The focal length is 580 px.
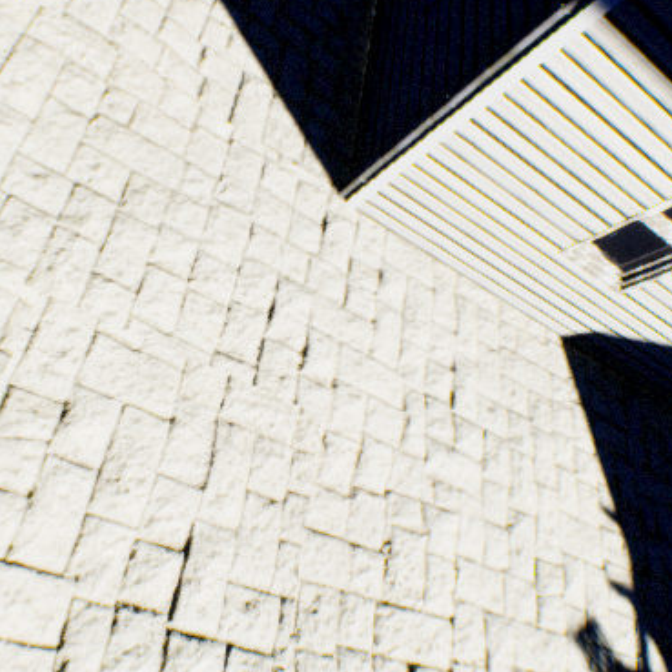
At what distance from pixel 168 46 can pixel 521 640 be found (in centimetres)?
648

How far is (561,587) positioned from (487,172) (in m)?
4.19

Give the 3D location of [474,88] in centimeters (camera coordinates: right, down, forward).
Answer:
(110, -203, 503)

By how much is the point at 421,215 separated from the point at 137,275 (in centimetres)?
318

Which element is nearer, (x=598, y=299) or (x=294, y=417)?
(x=294, y=417)

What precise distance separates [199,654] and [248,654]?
14.8 inches

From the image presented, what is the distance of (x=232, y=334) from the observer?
188 inches

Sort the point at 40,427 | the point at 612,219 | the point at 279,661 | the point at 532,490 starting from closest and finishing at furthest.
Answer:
the point at 40,427
the point at 279,661
the point at 612,219
the point at 532,490

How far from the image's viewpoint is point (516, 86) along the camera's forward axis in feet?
16.2

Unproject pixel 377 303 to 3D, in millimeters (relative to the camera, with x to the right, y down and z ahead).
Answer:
(384, -330, 6040)

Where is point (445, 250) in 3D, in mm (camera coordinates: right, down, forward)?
(1159, -947, 6740)

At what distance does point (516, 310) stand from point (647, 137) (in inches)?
106

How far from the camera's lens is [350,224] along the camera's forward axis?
20.3 feet

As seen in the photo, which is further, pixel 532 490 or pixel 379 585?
pixel 532 490

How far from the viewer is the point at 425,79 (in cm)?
595

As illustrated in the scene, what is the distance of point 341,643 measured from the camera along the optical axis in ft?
14.6

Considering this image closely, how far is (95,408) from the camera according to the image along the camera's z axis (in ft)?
12.6

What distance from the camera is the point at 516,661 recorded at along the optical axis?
218 inches

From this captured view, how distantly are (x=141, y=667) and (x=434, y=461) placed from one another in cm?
323

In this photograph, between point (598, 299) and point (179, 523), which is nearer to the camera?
point (179, 523)

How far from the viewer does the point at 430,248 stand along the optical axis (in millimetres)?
6739

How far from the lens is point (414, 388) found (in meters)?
5.94

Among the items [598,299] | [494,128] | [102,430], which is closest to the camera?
[102,430]
